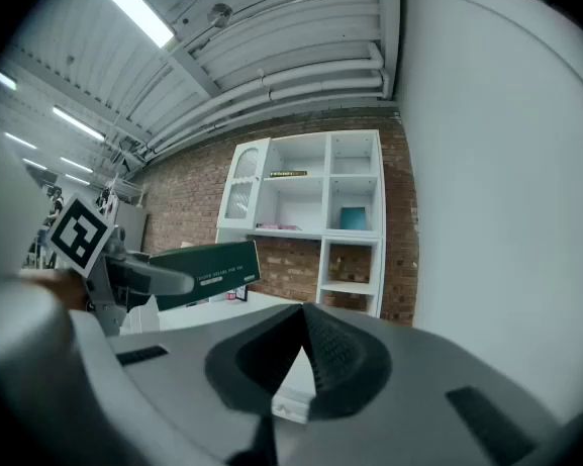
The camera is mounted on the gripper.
Taking depth into account, what's the distance between point (x=345, y=167) and point (x=173, y=267)? (in centimetres)
That's roughly 112.4 centimetres.
Camera distance of point (x=287, y=237)? (in centimetres)
Maybe 105.1 centimetres.
I'm trying to tell which is farther from the camera, point (x=345, y=167) or point (x=206, y=117).
Point (x=206, y=117), I'd say.
